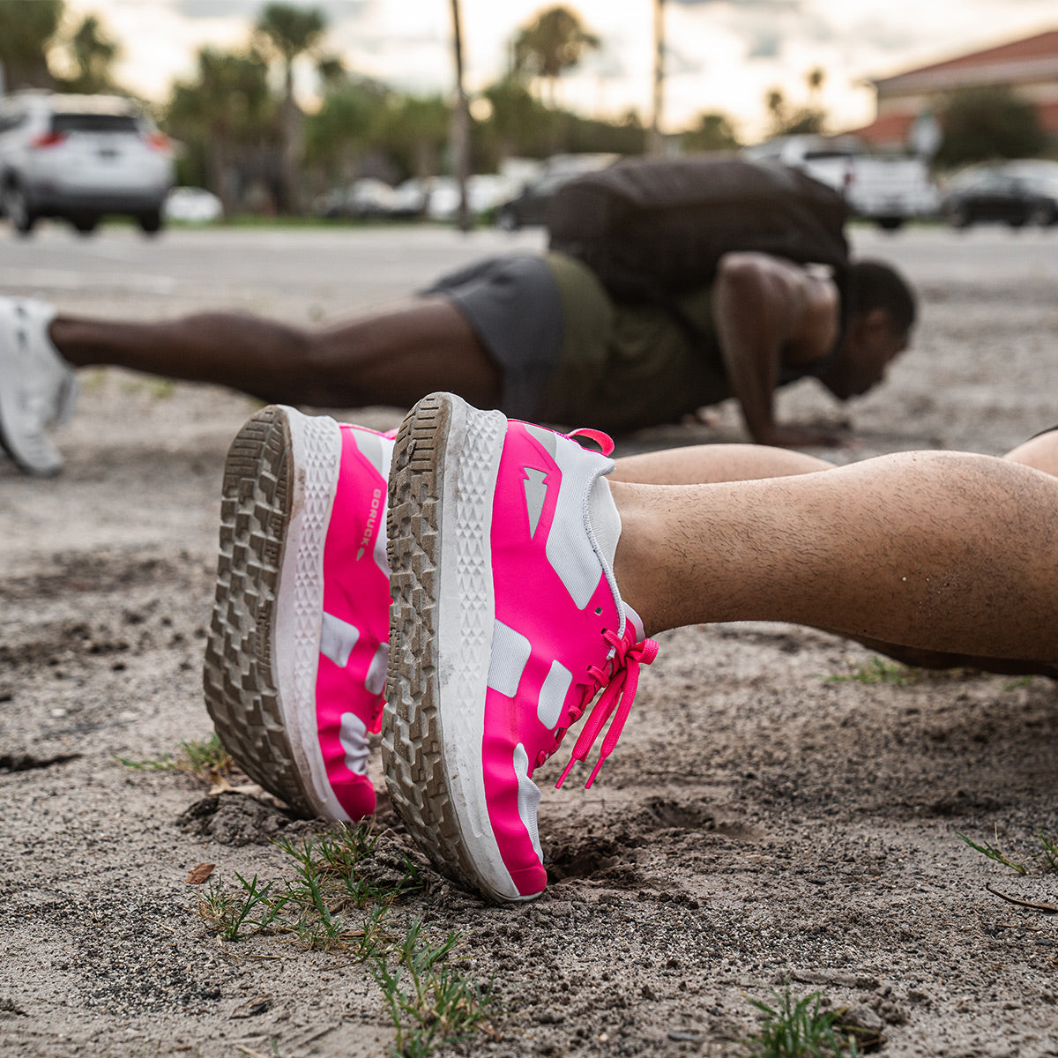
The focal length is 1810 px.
**The pink sneaker at (496, 630) — how long is it (centimeters)?**
Approx. 26.3 cm.

**The lace loop at (613, 697) — how long is it (centimeters)?**
Approx. 9.6 cm.

**The hot pink shoe upper at (545, 637) — how long is it (centimeters)?**
Approx. 25.6 cm.

**The shoe sole at (433, 647) — how long is it (centimeters)?**
Approx. 26.2 cm.

**The white midsole at (466, 625) — how long is it (centimeters)?**
Approx. 26.5 cm.

**Let's figure out how wide the hot pink shoe upper at (545, 637) is. In centimeters, please.**
Approx. 8.9 cm.

**Could you tell me how far apart the shoe sole at (433, 647) and the pink sneaker at (496, 630) really are (centimeters)?**
Approx. 3.8 cm.

**What's the z-distance of the white midsole at (466, 625) from the camera (centimeters)?**
Approx. 99.3 cm.

